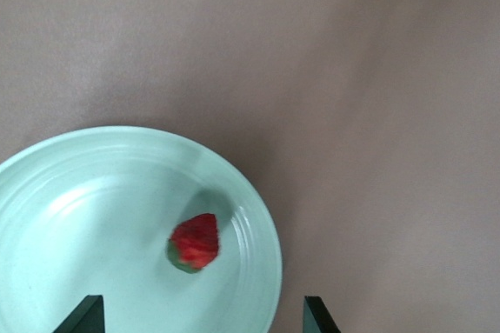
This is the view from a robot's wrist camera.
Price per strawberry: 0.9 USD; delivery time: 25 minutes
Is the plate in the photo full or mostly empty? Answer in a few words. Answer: Mostly empty
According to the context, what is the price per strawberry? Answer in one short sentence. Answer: The price per strawberry is 0.9 USD.
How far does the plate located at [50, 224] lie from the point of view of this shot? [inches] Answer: 8.0 inches.
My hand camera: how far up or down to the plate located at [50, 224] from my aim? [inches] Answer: 1.1 inches up.
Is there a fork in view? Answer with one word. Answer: No
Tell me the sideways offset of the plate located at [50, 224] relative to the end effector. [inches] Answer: 3.8 inches to the left.
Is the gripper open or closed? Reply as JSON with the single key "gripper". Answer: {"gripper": "open"}
